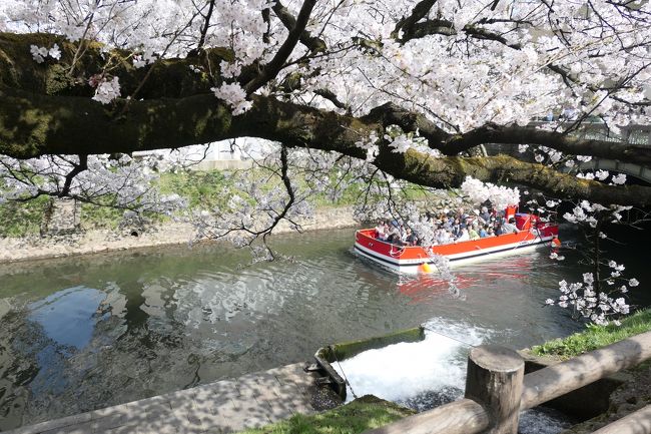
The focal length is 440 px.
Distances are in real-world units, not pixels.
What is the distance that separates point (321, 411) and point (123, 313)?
6.78 meters

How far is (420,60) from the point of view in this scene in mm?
3641

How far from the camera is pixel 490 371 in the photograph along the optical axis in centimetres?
213

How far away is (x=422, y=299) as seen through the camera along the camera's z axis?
41.0 ft

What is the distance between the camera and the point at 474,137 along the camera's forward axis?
3.44 m

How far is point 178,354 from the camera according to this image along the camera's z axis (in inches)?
353

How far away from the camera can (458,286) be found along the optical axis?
44.9 ft

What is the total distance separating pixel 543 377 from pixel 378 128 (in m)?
2.11

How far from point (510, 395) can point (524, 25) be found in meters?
6.49

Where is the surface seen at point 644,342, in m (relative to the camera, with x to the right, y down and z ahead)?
(2.03, 0.80, 2.81)

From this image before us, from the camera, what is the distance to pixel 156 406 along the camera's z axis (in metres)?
6.13

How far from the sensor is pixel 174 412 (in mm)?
5988

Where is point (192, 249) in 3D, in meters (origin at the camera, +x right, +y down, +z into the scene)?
(-4.65, 1.12, 15.44)

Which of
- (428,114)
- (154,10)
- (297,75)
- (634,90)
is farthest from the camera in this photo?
(154,10)

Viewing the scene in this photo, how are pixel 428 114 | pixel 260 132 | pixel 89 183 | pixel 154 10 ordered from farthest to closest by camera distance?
pixel 89 183 → pixel 154 10 → pixel 428 114 → pixel 260 132

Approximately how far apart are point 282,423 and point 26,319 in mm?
8133

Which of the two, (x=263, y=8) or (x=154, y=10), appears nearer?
(x=263, y=8)

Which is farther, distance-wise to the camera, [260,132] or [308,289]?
[308,289]

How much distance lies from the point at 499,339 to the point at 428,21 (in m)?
7.72

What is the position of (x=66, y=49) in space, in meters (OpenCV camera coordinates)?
(-1.65, -1.07, 2.81)

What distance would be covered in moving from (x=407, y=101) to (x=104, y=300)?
9.80 m

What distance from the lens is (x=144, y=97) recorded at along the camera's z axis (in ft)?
10.6

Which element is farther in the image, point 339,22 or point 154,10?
point 154,10
